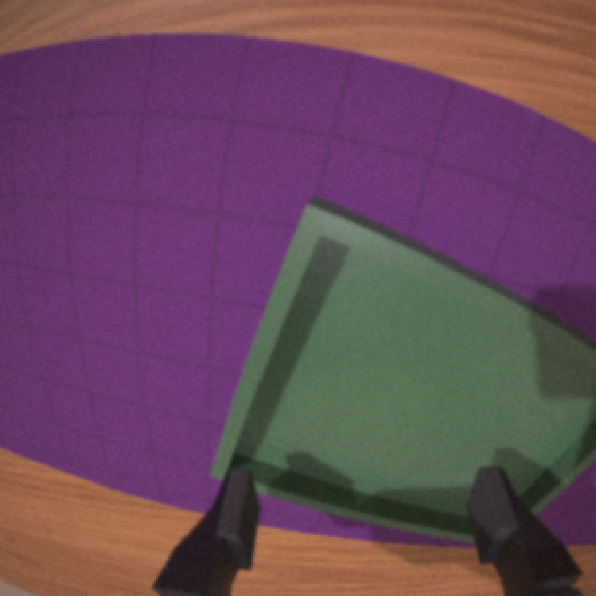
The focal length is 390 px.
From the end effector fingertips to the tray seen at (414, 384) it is 4.2 centimetres.
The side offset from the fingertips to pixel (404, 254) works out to 0.8 centimetres right.
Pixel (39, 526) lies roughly 28.0 centimetres from the fingertips.
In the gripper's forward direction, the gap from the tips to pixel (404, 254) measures 1.2 centimetres.
